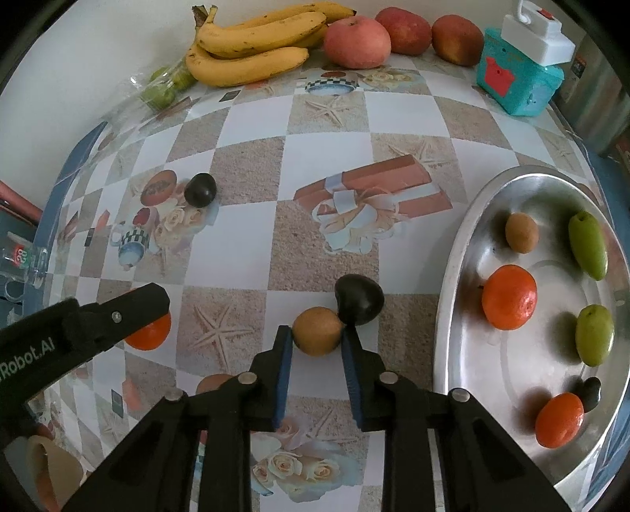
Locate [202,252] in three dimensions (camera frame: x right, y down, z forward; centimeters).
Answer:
(-8.1, -1.4, 16.2)

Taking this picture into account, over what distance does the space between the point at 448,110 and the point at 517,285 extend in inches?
6.66

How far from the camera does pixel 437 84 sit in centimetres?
17.1

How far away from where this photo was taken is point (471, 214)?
0.104 metres

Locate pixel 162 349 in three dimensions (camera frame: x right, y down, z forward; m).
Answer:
(-0.114, 0.059, 0.149)

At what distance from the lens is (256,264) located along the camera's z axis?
0.152 m

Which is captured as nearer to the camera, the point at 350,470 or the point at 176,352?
the point at 350,470

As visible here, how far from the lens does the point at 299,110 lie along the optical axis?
0.593 ft

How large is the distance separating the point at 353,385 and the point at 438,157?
16.3cm

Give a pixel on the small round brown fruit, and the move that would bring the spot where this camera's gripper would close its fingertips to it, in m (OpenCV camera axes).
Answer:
[318,332], offset (0.001, -0.007, -0.016)

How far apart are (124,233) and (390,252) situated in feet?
0.803

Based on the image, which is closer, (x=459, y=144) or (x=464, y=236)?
(x=464, y=236)

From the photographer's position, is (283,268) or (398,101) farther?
(398,101)

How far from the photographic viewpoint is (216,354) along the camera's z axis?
14.1cm

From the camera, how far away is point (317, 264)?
0.476ft

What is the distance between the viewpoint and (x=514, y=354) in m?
0.108

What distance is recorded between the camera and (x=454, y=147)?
5.83 inches

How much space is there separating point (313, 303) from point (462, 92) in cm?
25.9
